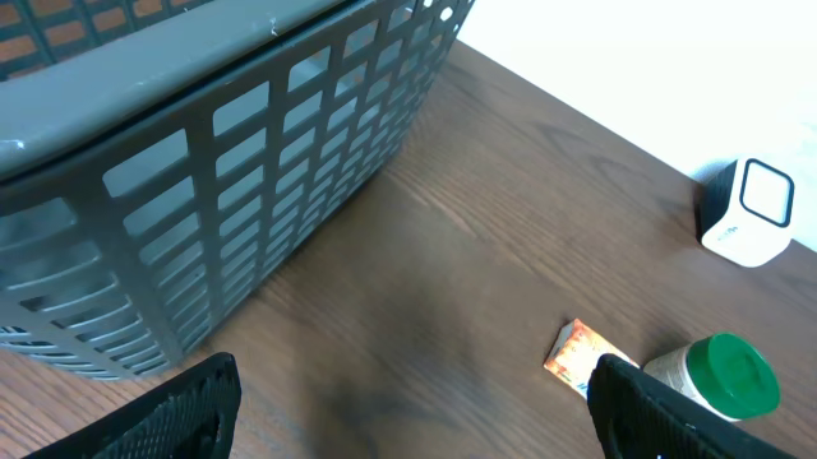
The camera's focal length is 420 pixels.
Looking at the image, is the green-lidded jar situated on the gripper's left or right?
[A] right
[B] left
A
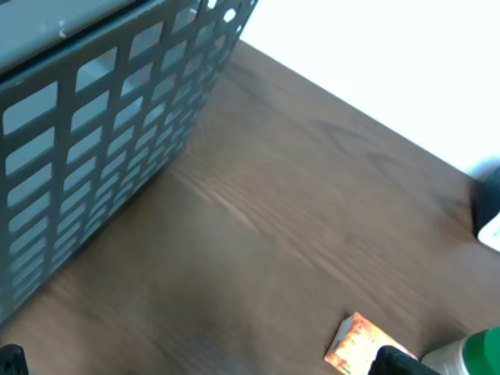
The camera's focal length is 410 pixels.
Looking at the image, is the green-lidded jar situated on the gripper's left or right?
[A] right
[B] left
A
